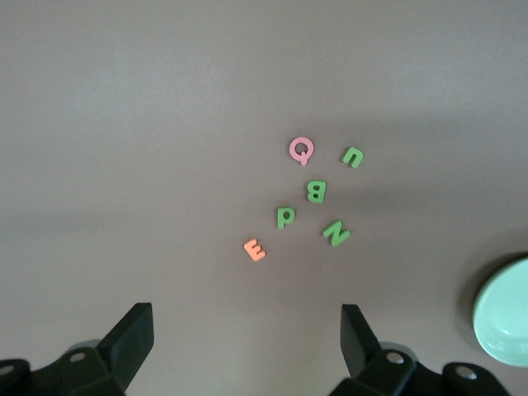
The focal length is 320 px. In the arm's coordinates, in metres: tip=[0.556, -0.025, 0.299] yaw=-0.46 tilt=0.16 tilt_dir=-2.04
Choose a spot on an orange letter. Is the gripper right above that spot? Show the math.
Orange letter: pixel (253, 249)
Going straight down, the gripper lands at: (259, 192)
Error right in the picture ≈ -0.011 m
Error up in the picture ≈ -0.088 m
Picture right, in the arm's axes = (cos(yaw), sin(yaw)) = (cos(-0.46), sin(-0.46)) = (0.896, -0.444)
Picture up, in the arm's axes = (-sin(yaw), cos(yaw)) = (0.444, 0.896)
Move = error right · picture right + error up · picture up = -0.011 · (0.896, -0.444) + (-0.088) · (0.444, 0.896) = (-0.049, -0.074) m
New position = tip + move = (0.556, -0.025) + (-0.049, -0.074) = (0.507, -0.099) m
Length of the move = √((-0.049)² + (-0.074)²) = 0.089 m
Lined up (within 0.02 m)? 0.089 ≥ 0.02, so no
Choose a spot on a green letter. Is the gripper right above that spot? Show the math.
Green letter: pixel (316, 187)
Going straight down, the gripper lands at: (259, 192)
Error right in the picture ≈ 0.083 m
Error up in the picture ≈ 0.006 m
Picture right, in the arm's axes = (cos(yaw), sin(yaw)) = (cos(-0.46), sin(-0.46)) = (0.896, -0.444)
Picture up, in the arm's axes = (-sin(yaw), cos(yaw)) = (0.444, 0.896)
Move = error right · picture right + error up · picture up = 0.083 · (0.896, -0.444) + 0.006 · (0.444, 0.896) = (0.077, -0.031) m
New position = tip + move = (0.556, -0.025) + (0.077, -0.031) = (0.633, -0.056) m
Length of the move = √(0.077² + (-0.031)²) = 0.083 m
Lined up (within 0.02 m)? 0.083 ≥ 0.02, so no
